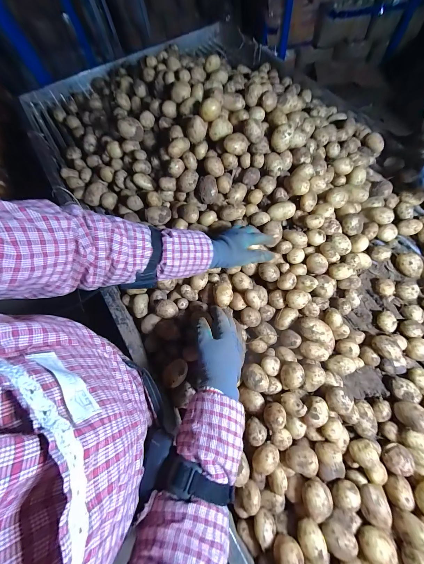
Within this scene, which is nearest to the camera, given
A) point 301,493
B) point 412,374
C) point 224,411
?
point 224,411

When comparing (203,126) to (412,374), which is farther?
(203,126)

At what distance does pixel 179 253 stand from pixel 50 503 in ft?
1.02

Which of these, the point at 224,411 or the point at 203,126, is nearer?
the point at 224,411

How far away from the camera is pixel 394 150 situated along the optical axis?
66.1 centimetres

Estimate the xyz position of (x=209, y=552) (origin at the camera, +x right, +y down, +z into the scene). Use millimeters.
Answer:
(-3, 271, 242)

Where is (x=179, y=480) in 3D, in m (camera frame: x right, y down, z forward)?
(-0.039, 0.234, 0.284)

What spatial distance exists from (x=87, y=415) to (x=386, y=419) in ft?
1.75

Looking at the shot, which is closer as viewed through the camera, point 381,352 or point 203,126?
point 381,352

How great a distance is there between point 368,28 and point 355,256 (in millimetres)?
2423

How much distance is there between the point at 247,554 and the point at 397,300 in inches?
22.76

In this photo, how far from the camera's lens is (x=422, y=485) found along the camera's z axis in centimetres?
38.3

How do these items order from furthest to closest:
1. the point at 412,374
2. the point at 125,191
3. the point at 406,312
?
the point at 125,191 > the point at 406,312 > the point at 412,374

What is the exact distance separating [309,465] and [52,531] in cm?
38.5

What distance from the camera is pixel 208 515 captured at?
0.851 ft

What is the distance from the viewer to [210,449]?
290mm

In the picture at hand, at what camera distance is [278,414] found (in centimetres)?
41.5

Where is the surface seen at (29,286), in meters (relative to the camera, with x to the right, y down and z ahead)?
(-0.200, 0.004, 0.257)

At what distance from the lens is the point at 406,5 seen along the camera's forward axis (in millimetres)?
1545

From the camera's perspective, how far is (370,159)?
68.8 cm

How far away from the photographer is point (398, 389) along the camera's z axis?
0.46 m

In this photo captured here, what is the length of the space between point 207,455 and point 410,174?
881 millimetres

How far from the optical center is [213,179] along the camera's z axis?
0.58 metres
